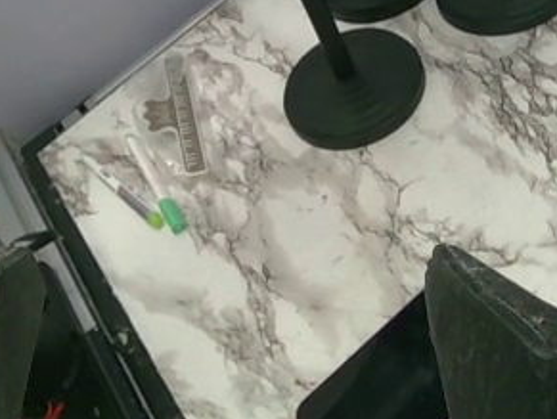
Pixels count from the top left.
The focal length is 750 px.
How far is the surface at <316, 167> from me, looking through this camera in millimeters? ~566 mm
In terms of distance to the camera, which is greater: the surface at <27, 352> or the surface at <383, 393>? The surface at <383, 393>
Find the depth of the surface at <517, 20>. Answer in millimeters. ~551 mm
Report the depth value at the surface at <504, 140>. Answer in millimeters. ~514 mm
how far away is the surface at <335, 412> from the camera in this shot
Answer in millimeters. ~454 mm
